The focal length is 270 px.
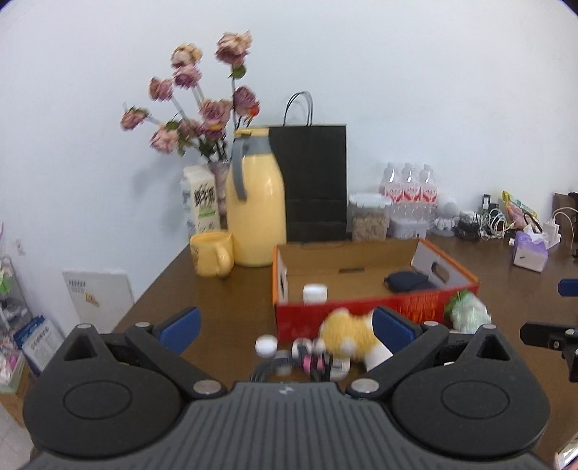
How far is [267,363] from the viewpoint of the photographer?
303 millimetres

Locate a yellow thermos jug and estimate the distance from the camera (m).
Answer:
[255,202], 0.576 m

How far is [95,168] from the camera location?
802 millimetres

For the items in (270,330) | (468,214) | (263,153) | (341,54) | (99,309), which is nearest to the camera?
(270,330)

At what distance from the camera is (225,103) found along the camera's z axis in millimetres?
565

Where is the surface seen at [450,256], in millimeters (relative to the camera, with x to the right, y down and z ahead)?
(437, 40, 629)

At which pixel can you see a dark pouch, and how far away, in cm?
[406, 280], 46.3 cm

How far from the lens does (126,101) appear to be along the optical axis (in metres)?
0.726

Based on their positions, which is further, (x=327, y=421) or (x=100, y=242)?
(x=100, y=242)

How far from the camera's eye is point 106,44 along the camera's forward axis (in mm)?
641

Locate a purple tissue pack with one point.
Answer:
(529, 248)

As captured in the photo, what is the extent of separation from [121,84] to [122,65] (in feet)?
0.264

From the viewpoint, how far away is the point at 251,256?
0.614 metres

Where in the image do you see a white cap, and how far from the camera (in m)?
[266,345], 0.348 m

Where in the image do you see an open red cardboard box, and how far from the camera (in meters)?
(361, 311), 0.340 meters

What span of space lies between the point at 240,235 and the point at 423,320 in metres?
0.419

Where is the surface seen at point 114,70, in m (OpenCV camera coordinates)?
(-0.630, -0.622, 0.683)

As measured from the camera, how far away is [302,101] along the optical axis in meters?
0.730

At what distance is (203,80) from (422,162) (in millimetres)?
751

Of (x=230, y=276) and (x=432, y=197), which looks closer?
(x=230, y=276)

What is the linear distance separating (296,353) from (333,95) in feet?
2.352

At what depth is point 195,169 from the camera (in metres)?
0.658

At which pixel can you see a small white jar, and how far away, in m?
(315, 291), 0.443 m
